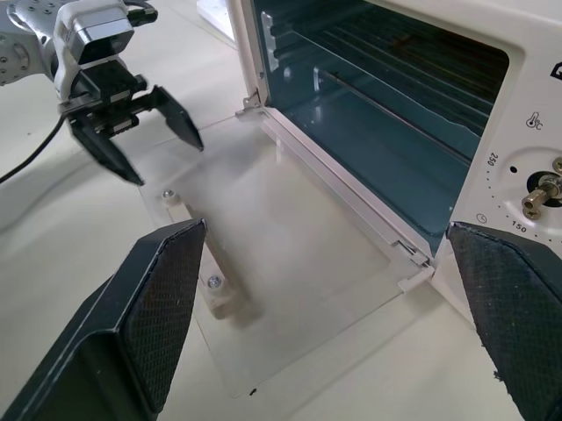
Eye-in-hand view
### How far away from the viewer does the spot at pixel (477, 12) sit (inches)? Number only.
6

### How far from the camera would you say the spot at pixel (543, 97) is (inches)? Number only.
5

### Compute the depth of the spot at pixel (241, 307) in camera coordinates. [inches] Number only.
11

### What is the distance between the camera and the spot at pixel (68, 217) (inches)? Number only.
14

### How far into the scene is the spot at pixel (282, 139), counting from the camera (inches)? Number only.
15

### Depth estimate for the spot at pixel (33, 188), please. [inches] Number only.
15

